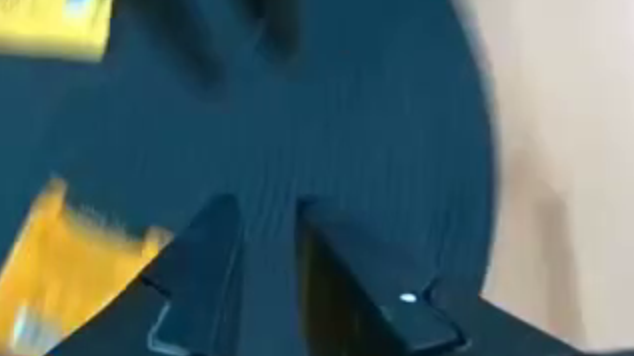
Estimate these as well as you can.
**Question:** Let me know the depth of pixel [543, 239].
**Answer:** 27.6 centimetres.

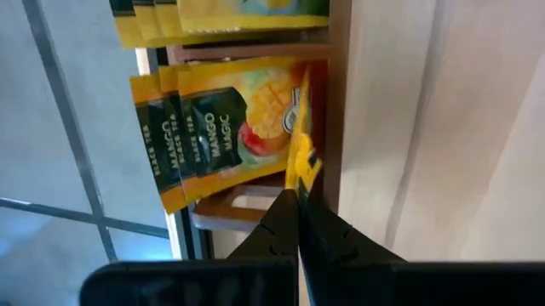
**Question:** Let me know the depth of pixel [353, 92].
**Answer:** 16.0 centimetres.

